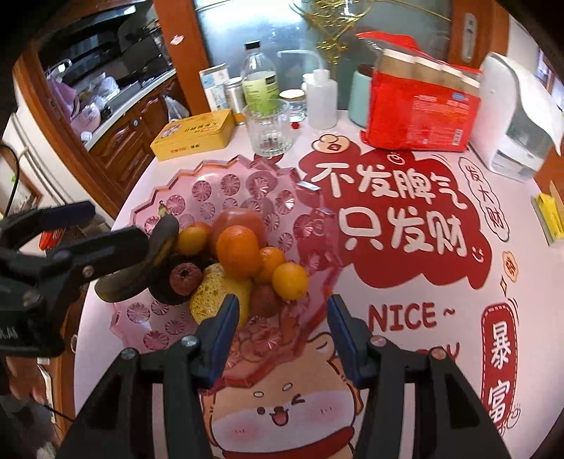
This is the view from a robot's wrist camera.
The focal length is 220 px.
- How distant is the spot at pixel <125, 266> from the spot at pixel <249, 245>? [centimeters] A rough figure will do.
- 11 centimeters
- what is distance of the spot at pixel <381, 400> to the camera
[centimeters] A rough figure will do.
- 4 centimeters
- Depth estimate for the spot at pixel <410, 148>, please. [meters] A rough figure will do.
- 0.34 meters
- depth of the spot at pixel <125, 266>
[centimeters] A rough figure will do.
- 8 centimeters
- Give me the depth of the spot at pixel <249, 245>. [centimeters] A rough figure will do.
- 18 centimeters
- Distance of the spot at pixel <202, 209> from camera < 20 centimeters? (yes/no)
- no
